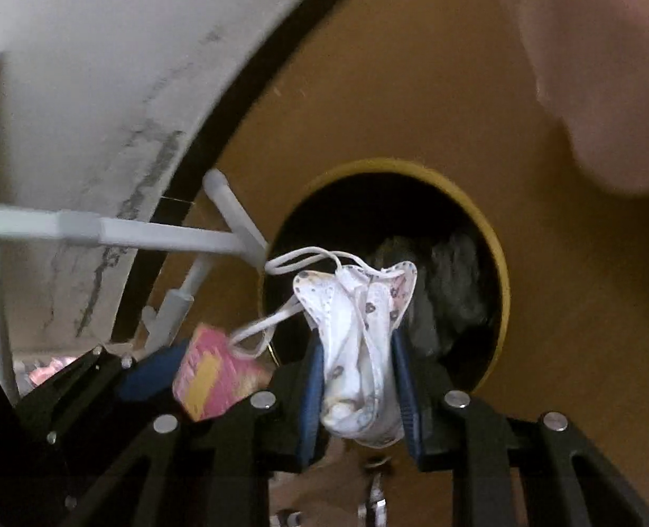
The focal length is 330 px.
If you measured from the camera, how much farther would point (137, 286) be than point (126, 462)? Round it. Tell me briefly.
Estimated 104 cm.
If you measured from the camera, how much farther would point (326, 291) be than point (363, 370)? Round it. Tell me briefly.
Estimated 2 cm.
If you measured from the camera, how much farther would point (139, 377) be than point (375, 421)? Round it. Tell me briefly.
Estimated 4 cm.
Estimate the true distance between point (126, 462) and point (137, 286). Round it. Tell me briefly.
124 cm or so.
Tell me the distance from the viewpoint to point (321, 308). Round it. Tell me briefly.
Point (321, 308) sits about 13 cm away.
